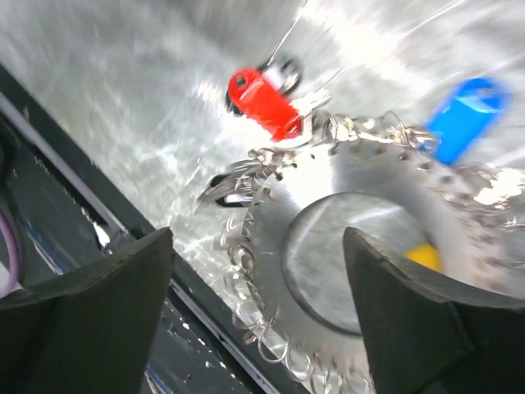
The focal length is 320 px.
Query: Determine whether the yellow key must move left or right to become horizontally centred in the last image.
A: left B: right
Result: A
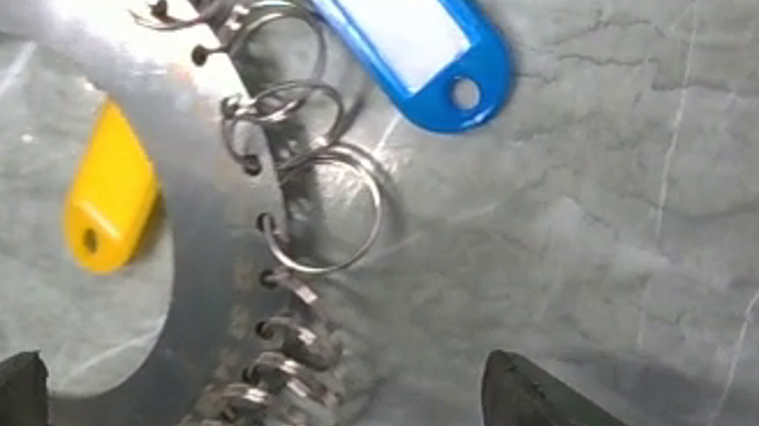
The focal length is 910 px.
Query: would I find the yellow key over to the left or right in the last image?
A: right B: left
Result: B
